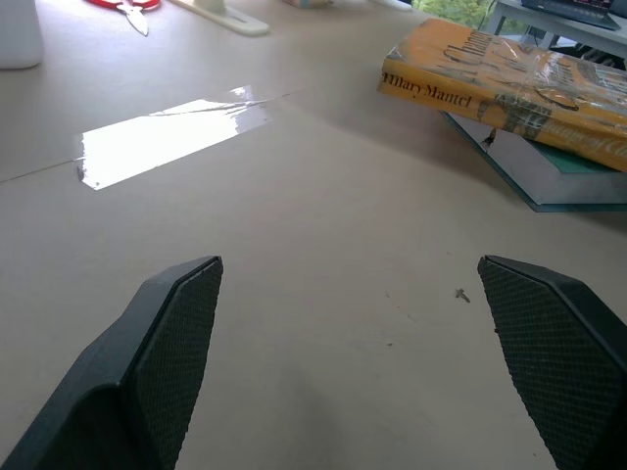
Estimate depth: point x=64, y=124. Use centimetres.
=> About 24 centimetres.
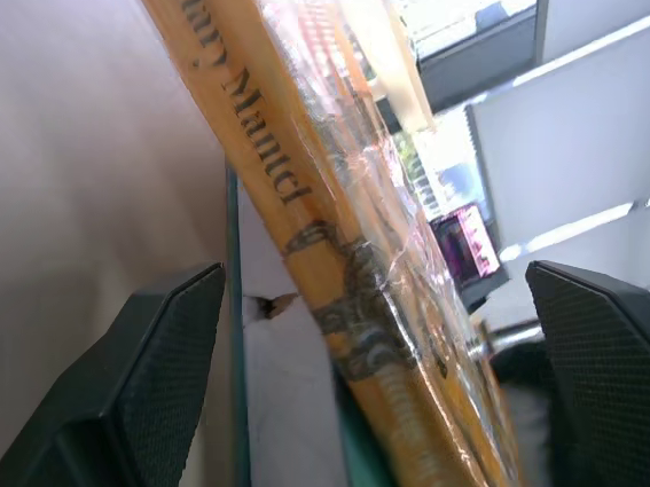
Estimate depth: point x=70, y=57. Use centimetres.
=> About 12 centimetres.
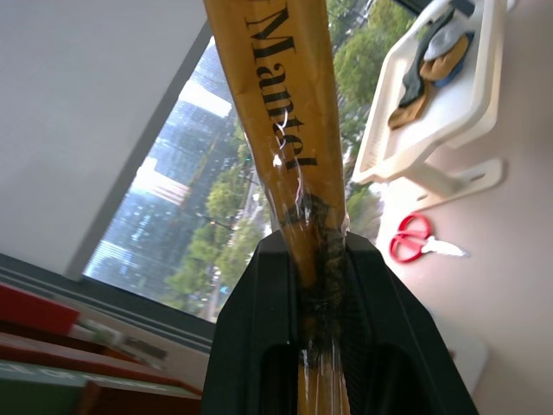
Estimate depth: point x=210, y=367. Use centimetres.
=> About 6 centimetres.
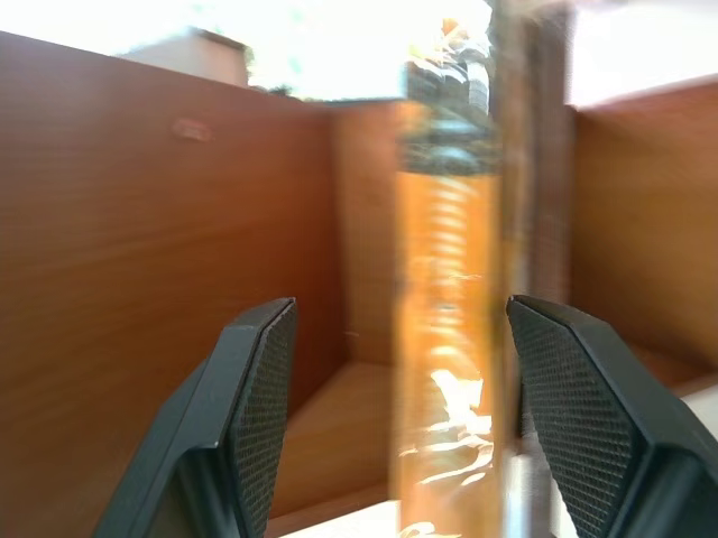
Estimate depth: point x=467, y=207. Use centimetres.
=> About 10 centimetres.
